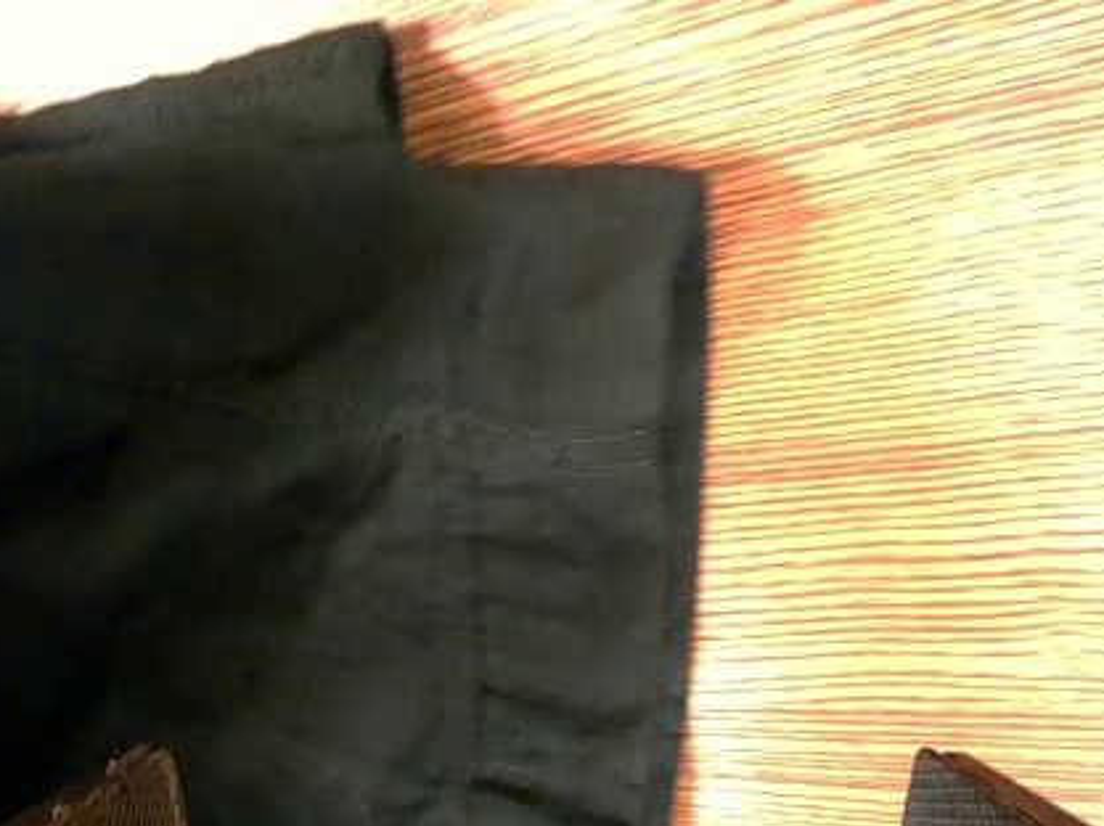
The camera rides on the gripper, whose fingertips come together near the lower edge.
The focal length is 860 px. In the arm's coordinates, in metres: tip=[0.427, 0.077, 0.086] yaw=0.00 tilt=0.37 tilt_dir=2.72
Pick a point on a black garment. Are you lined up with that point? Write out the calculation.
Black garment: pixel (215, 406)
Going straight down, the gripper lands at: (715, 520)
Gap right in the image ≈ -0.125 m
Gap up in the image ≈ 0.016 m
Image right, in the arm's axes = (cos(yaw), sin(yaw)) = (cos(0.00), sin(0.00)) = (1.000, 0.000)
Image up, in the arm's axes = (-sin(yaw), cos(yaw)) = (0.000, 1.000)
Move = gap right × image right + gap up × image up = -0.125 × (1.000, 0.000) + 0.016 × (0.000, 1.000) = (-0.125, 0.016) m
Goal = tip + move = (0.427, 0.077) + (-0.125, 0.016) = (0.302, 0.093) m
Length of the move = √((-0.125)² + 0.016²) = 0.126 m
Lined up (within 0.02 m)? 0.126 ≥ 0.02, so no
